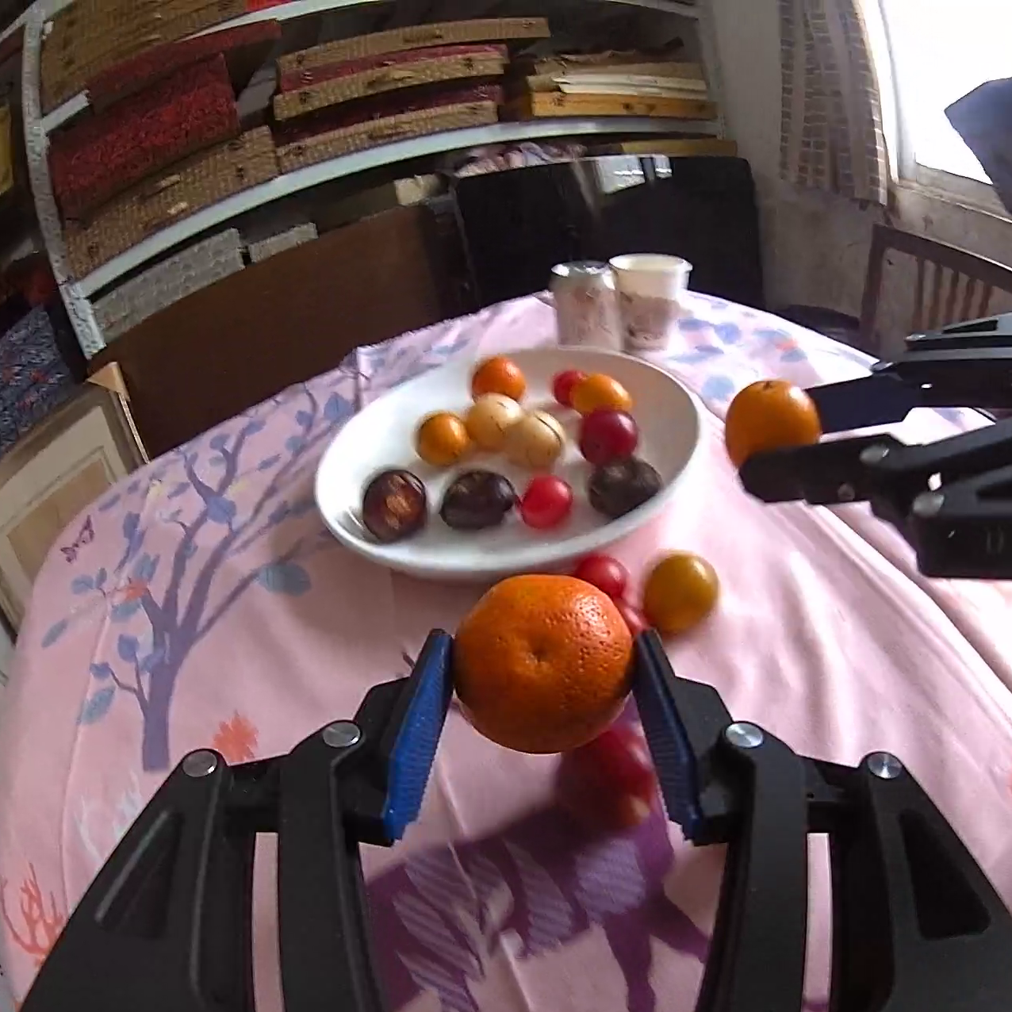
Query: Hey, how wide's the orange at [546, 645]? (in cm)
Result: Roughly 4.2 centimetres.
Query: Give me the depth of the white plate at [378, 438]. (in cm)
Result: Roughly 35.6 centimetres.
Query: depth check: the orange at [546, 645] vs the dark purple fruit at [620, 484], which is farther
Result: The dark purple fruit.
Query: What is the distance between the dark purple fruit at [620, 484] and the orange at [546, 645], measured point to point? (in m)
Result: Roughly 0.164 metres.
